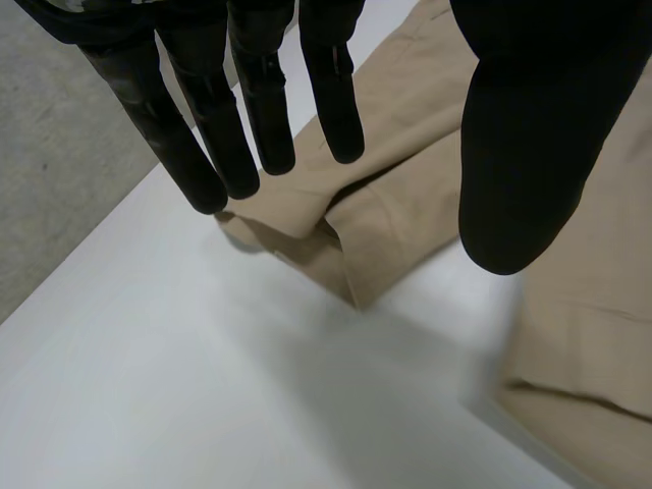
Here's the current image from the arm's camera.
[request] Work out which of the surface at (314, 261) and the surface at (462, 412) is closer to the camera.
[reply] The surface at (462, 412)
